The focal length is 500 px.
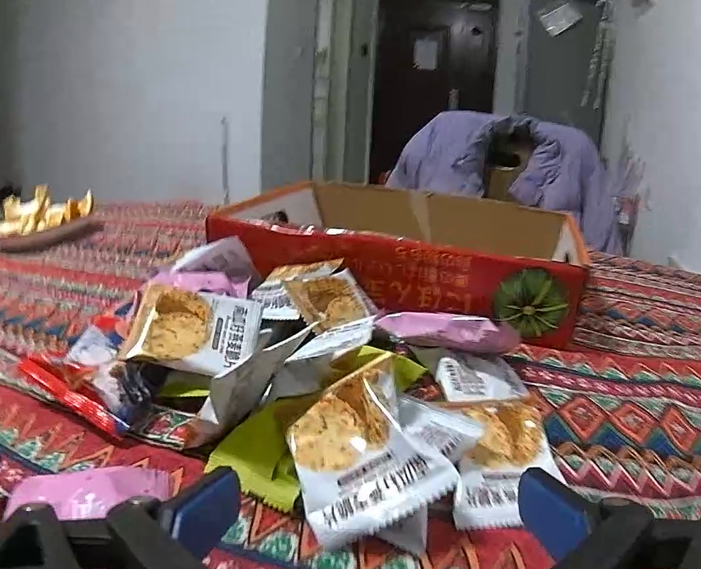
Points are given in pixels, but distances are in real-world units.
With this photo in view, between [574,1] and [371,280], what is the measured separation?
301.4 cm

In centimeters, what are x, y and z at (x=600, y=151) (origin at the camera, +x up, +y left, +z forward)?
(86.4, -149.3, 268.2)

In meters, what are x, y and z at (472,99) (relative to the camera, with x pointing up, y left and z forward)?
(1.811, -1.131, 4.439)

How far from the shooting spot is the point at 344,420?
0.210 meters

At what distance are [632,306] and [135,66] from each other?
3378mm

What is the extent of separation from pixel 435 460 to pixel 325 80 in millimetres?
4052

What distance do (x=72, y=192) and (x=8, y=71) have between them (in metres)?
1.402

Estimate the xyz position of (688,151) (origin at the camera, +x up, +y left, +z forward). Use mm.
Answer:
(465, -1047, 1268)

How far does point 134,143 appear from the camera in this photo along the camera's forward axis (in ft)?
10.185

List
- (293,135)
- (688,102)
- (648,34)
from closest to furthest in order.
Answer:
(688,102) → (648,34) → (293,135)

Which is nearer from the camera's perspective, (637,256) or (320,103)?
(637,256)

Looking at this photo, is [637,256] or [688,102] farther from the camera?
[637,256]

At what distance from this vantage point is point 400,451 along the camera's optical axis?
192 mm

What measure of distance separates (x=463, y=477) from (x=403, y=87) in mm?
4840

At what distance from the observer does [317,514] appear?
0.189 metres

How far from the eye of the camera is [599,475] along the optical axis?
0.225m

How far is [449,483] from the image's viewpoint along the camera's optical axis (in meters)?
0.178

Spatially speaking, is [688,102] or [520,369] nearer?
[520,369]

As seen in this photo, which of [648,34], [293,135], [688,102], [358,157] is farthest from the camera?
[358,157]

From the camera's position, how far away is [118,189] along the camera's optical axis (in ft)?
10.728

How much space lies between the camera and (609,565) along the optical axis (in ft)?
0.195

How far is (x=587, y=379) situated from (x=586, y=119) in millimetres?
2895

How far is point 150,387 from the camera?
27.9 cm
